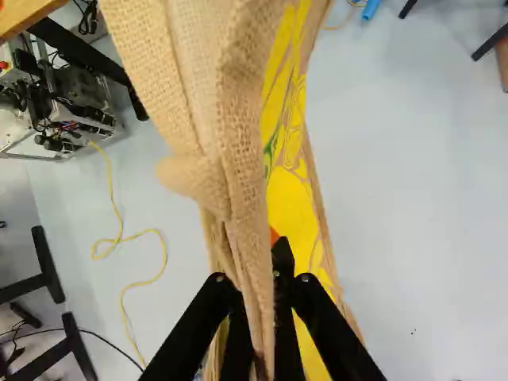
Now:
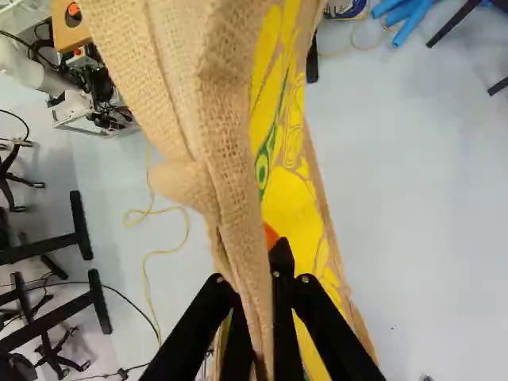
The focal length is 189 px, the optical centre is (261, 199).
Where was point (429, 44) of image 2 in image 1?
[401, 15]
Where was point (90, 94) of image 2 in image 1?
[27, 113]
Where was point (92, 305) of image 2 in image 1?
[71, 353]
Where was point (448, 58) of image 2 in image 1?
[423, 27]
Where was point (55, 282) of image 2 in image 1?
[28, 332]
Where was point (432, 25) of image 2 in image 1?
out of view
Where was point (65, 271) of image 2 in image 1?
[38, 318]
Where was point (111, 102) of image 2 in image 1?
[52, 119]
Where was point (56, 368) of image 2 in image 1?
out of view
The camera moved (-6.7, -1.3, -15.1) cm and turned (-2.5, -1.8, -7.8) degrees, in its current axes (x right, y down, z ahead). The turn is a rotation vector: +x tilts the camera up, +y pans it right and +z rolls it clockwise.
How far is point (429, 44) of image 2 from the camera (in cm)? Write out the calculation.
Same point in image 1: (401, 15)
Lens distortion: too large to triangulate
Estimated depth ≈ 100.8 cm
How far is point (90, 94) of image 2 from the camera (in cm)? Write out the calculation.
Same point in image 1: (27, 113)
Lens distortion: too large to triangulate
Estimated depth ≈ 94.0 cm
